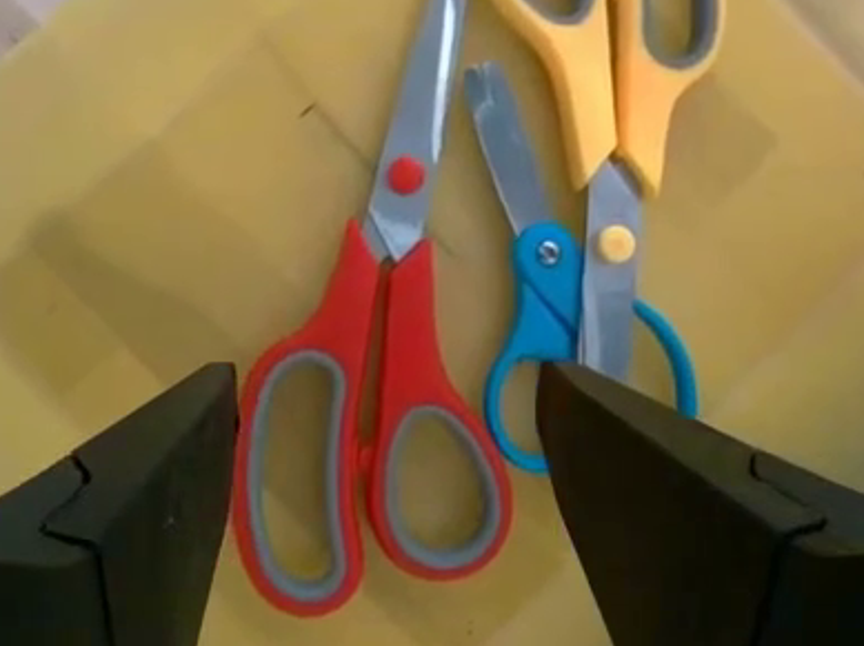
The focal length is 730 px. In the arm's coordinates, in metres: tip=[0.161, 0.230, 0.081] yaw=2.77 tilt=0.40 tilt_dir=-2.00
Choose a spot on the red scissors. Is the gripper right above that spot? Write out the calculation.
Red scissors: pixel (327, 345)
Where the gripper would land: (369, 357)
Error right in the picture: about -0.011 m
Error up in the picture: about 0.003 m
Picture right, in the arm's axes = (cos(yaw), sin(yaw)) = (cos(2.77), sin(2.77)) = (-0.932, 0.363)
Picture up, in the arm's axes = (-sin(yaw), cos(yaw)) = (-0.363, -0.932)
Move = error right * picture right + error up * picture up = -0.011 * (-0.932, 0.363) + 0.003 * (-0.363, -0.932) = (0.009, -0.007) m
Goal = tip + move = (0.161, 0.230) + (0.009, -0.007) = (0.170, 0.223) m
Length of the move = sqrt(0.009^2 + (-0.007)^2) = 0.011 m
Lined up (within 0.02 m)? 0.011 < 0.02, so yes
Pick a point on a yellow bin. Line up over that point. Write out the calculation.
Yellow bin: pixel (76, 247)
Where the gripper would land: (369, 357)
Error right in the picture: about -0.079 m
Error up in the picture: about 0.029 m
Picture right, in the arm's axes = (cos(yaw), sin(yaw)) = (cos(2.77), sin(2.77)) = (-0.932, 0.363)
Picture up, in the arm's axes = (-sin(yaw), cos(yaw)) = (-0.363, -0.932)
Move = error right * picture right + error up * picture up = -0.079 * (-0.932, 0.363) + 0.029 * (-0.363, -0.932) = (0.063, -0.056) m
Goal = tip + move = (0.161, 0.230) + (0.063, -0.056) = (0.224, 0.174) m
Length of the move = sqrt(0.063^2 + (-0.056)^2) = 0.084 m
Lined up already (within 0.02 m)? 0.084 >= 0.02, so no
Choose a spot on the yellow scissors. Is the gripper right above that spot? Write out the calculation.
Yellow scissors: pixel (618, 78)
Where the gripper would land: (369, 357)
Error right in the picture: about 0.071 m
Error up in the picture: about 0.077 m
Picture right, in the arm's axes = (cos(yaw), sin(yaw)) = (cos(2.77), sin(2.77)) = (-0.932, 0.363)
Picture up, in the arm's axes = (-sin(yaw), cos(yaw)) = (-0.363, -0.932)
Move = error right * picture right + error up * picture up = 0.071 * (-0.932, 0.363) + 0.077 * (-0.363, -0.932) = (-0.094, -0.046) m
Goal = tip + move = (0.161, 0.230) + (-0.094, -0.046) = (0.067, 0.184) m
Length of the move = sqrt((-0.094)^2 + (-0.046)^2) = 0.105 m
Lined up (within 0.02 m)? 0.105 >= 0.02, so no
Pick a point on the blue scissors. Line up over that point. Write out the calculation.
Blue scissors: pixel (545, 336)
Where the gripper would land: (369, 357)
Error right in the picture: about 0.049 m
Error up in the picture: about 0.005 m
Picture right, in the arm's axes = (cos(yaw), sin(yaw)) = (cos(2.77), sin(2.77)) = (-0.932, 0.363)
Picture up, in the arm's axes = (-sin(yaw), cos(yaw)) = (-0.363, -0.932)
Move = error right * picture right + error up * picture up = 0.049 * (-0.932, 0.363) + 0.005 * (-0.363, -0.932) = (-0.047, 0.013) m
Goal = tip + move = (0.161, 0.230) + (-0.047, 0.013) = (0.114, 0.243) m
Length of the move = sqrt((-0.047)^2 + 0.013^2) = 0.049 m
Lined up already (within 0.02 m)? 0.049 >= 0.02, so no
